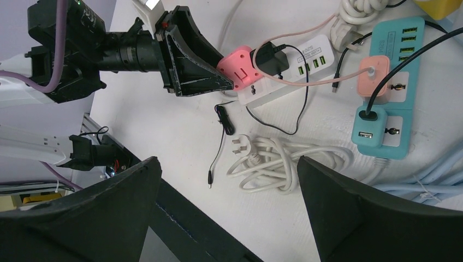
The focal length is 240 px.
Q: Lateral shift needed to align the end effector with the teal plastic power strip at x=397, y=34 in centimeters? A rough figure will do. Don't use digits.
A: right by nineteen centimetres
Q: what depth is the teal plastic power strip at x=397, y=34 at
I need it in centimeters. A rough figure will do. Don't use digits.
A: twenty-six centimetres
